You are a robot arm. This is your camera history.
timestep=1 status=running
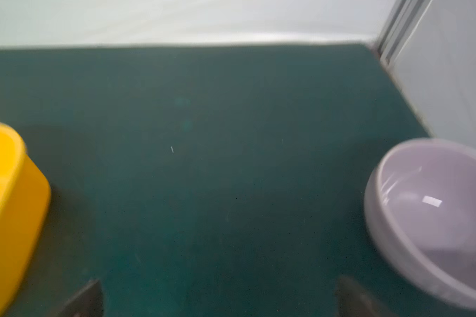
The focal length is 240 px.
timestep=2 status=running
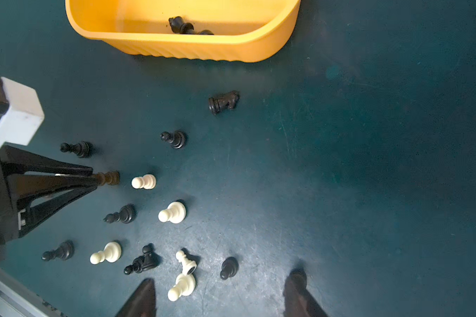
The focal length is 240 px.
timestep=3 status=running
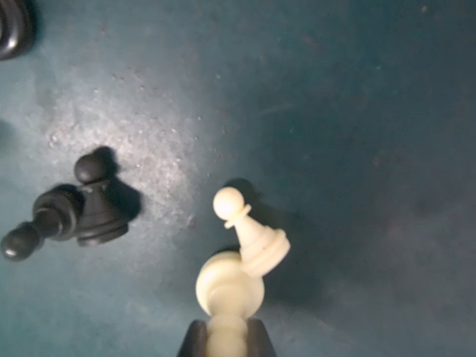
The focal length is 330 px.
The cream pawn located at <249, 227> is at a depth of 9.6cm.
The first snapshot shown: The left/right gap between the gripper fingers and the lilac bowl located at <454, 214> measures 22.5cm to the right.
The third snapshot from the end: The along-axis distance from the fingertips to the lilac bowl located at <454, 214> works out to 11.5cm.
